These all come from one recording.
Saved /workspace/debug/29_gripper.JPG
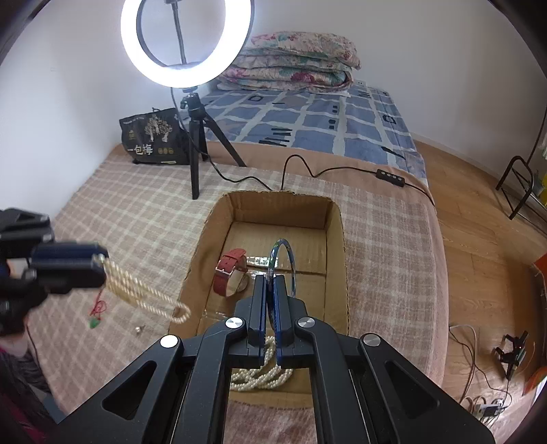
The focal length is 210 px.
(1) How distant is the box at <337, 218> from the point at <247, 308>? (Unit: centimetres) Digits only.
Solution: 21.0
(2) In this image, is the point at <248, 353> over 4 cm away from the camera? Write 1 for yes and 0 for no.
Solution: 1
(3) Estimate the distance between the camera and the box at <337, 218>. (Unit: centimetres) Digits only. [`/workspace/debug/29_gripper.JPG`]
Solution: 27.0
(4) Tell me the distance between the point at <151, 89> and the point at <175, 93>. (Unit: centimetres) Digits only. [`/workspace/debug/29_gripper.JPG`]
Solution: 15.4
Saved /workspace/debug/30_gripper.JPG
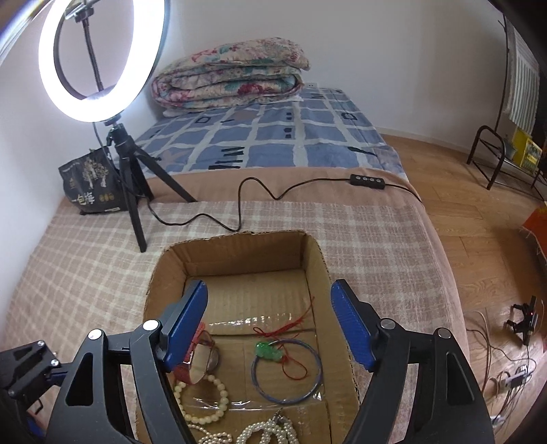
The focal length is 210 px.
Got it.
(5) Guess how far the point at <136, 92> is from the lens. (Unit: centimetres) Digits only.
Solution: 16.7
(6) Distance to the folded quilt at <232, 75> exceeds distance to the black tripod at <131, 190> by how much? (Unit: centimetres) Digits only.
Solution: 46.9
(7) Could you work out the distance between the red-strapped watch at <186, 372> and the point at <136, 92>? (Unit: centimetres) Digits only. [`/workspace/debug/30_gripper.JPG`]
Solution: 28.9
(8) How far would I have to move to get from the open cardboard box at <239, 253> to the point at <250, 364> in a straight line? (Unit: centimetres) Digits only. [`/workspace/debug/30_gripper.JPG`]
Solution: 12.3
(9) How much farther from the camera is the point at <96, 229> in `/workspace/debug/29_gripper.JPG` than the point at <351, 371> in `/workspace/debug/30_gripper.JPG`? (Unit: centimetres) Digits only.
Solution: 24.1
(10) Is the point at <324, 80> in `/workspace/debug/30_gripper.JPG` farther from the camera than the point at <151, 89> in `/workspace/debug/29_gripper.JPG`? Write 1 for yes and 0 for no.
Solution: 1
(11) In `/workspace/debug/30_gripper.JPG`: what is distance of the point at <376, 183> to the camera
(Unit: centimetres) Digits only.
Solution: 34.9
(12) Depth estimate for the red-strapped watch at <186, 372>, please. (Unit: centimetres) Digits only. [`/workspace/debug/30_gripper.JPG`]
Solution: 13.8
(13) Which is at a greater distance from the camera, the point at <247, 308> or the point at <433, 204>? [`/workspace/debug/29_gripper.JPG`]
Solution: point at <433, 204>
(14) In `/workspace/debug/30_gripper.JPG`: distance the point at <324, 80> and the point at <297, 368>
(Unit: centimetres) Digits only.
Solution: 144.7
